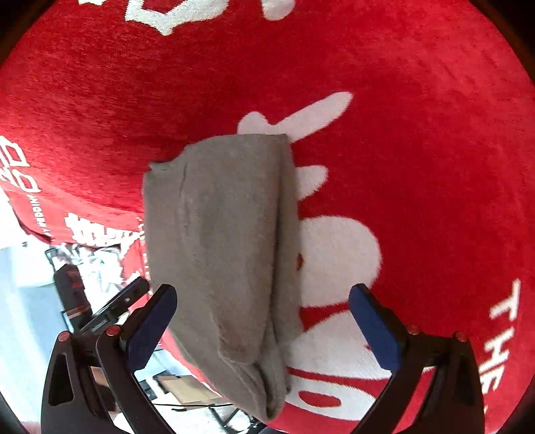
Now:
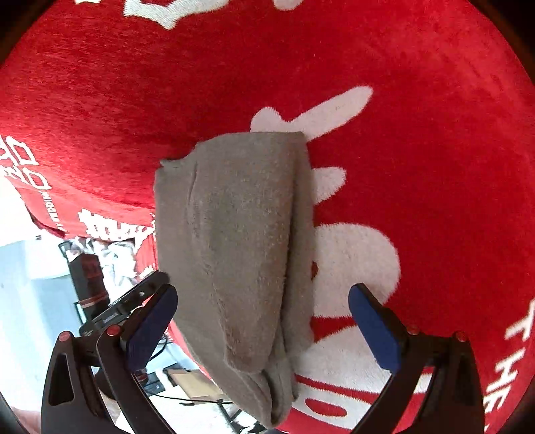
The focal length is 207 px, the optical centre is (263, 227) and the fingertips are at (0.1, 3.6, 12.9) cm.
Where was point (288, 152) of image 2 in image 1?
[274, 153]
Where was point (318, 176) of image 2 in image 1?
[301, 174]
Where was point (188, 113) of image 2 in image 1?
[178, 116]
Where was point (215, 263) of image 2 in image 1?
[206, 259]
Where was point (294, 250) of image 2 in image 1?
[281, 243]
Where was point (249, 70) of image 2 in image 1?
[238, 76]
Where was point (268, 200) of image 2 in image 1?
[256, 196]
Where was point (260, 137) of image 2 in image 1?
[248, 139]
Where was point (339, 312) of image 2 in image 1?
[326, 300]
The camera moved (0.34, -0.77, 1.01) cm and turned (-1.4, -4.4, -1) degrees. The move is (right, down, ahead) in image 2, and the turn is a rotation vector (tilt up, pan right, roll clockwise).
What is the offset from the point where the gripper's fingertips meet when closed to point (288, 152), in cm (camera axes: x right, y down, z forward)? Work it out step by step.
Same point in image 1: (274, 153)
Lens distortion: small
With the camera's turn undone = (274, 153) rotated by (1.4, 4.4, 1) degrees = (292, 147)
Disparity in y = 147 - 152 = -5 px, too small to triangulate
Estimated depth: about 12.5 cm
Right of the camera: about 1.6 cm
Down from the camera: about -4.8 cm
From the fingertips = (right, down, depth) - fingertips = (1.6, -4.8, 12.5) - (0.1, 3.6, 12.9) = (1.5, -8.4, -0.4) cm
Between the fingers? no
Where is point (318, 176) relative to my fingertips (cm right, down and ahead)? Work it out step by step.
Same point in image 1: (301, 174)
Lens distortion: small
With the camera's turn undone = (301, 174) rotated by (1.4, 4.4, 1) degrees = (319, 168)
Disparity in y = 168 - 176 = -8 px, too small to triangulate
Estimated depth: about 13.8 cm
Right of the camera: about 3.8 cm
Down from the camera: about -3.5 cm
From the fingertips = (right, down, depth) - fingertips = (3.8, -3.5, 13.8) - (0.1, 3.6, 12.9) = (3.7, -7.1, 0.9) cm
Between the fingers? no
